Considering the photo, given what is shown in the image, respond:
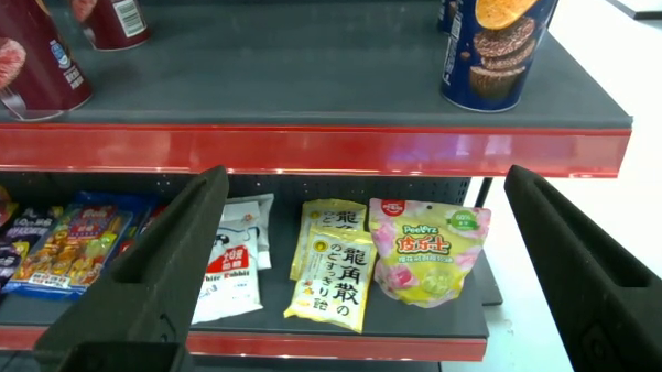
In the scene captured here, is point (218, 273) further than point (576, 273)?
Yes

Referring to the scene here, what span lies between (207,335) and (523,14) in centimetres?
61.4

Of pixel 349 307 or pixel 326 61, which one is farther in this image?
pixel 349 307

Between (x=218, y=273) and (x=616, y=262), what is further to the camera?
(x=218, y=273)

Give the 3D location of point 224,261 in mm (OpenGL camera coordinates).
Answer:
(-195, -138, -660)

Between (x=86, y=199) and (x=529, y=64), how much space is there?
2.789 feet

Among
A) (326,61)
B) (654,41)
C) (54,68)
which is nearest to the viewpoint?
(54,68)

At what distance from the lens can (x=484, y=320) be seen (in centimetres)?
66.6

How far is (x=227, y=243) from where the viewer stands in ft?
2.22

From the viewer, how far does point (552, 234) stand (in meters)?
0.10

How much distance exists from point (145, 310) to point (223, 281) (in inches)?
23.99

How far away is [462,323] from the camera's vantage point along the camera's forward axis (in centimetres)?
65.3

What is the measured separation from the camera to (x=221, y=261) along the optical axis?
66.1cm

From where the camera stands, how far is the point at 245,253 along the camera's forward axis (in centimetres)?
66.5

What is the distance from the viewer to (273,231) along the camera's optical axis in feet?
2.53

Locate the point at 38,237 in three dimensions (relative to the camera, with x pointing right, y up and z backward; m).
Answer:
(-0.589, -0.103, -0.733)

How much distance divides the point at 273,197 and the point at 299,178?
7.4cm

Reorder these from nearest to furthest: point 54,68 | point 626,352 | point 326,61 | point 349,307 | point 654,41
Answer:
point 626,352
point 54,68
point 326,61
point 349,307
point 654,41

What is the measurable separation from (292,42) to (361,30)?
0.09 metres

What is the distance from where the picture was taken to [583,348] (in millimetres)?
83

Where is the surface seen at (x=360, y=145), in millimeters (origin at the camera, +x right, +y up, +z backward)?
(24, 32, -293)

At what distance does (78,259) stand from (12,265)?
0.14 meters

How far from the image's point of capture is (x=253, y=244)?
0.68 m
